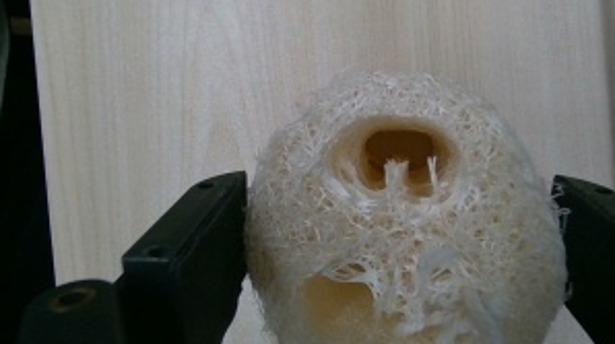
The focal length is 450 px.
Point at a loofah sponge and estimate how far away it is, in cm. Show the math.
Pixel: (405, 254)
Endpoints: (248, 239), (560, 239)
Size in pixels = 560 - 248 = 312 px
Real size ≈ 5.8 cm
Depth = focal length × real size / size in pixels = 450 × 5.8 / 312 = 8.4 cm
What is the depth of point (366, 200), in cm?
8.0
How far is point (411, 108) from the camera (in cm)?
8.2
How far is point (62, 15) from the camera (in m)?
0.168
